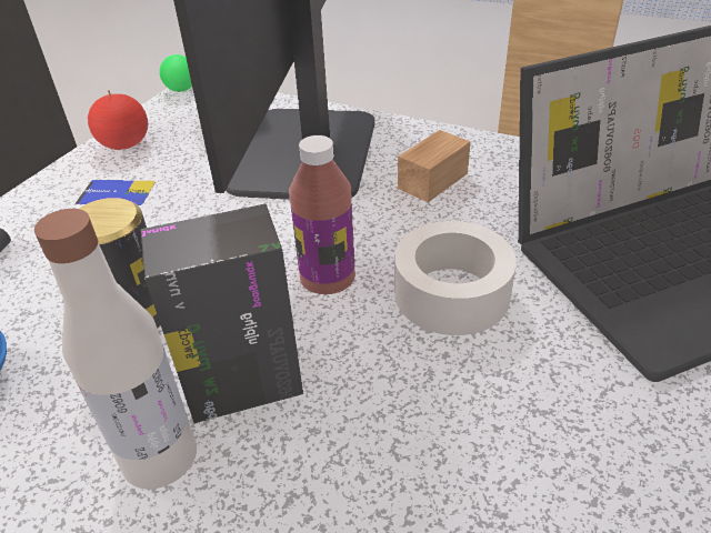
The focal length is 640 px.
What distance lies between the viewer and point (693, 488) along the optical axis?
47.2 centimetres

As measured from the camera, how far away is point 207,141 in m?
0.515

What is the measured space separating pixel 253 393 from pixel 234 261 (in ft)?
0.466

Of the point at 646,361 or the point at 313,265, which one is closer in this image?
the point at 646,361

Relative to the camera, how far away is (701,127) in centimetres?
69.9

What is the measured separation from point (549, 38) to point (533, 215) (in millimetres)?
1517

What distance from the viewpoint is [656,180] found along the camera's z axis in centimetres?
70.9

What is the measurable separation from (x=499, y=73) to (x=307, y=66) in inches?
82.06

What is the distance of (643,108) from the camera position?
2.159 ft

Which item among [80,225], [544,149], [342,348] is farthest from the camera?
[544,149]

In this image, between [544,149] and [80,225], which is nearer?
[80,225]

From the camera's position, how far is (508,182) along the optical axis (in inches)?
31.03

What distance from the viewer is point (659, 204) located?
2.360 ft

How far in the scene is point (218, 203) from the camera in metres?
0.777

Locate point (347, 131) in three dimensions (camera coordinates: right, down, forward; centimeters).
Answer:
(-1.2, -18.6, 88.1)

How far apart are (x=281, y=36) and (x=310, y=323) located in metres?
0.317

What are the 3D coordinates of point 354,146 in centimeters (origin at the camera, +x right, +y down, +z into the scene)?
(-0.1, -16.1, 85.1)

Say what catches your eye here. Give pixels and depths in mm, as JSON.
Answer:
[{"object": "bottle", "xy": [322, 219], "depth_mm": 586}, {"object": "ball", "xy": [176, 73], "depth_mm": 980}, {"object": "block", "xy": [433, 166], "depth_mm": 738}]
